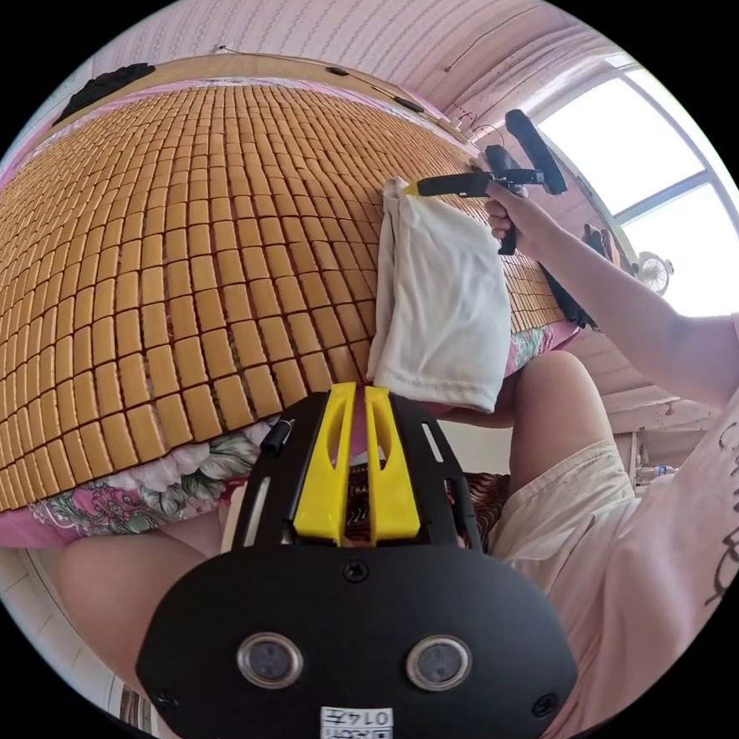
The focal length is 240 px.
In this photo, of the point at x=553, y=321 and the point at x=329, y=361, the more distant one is the point at x=553, y=321.
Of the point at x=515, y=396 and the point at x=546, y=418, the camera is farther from the point at x=515, y=396.
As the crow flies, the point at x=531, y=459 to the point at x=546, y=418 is 8 cm.
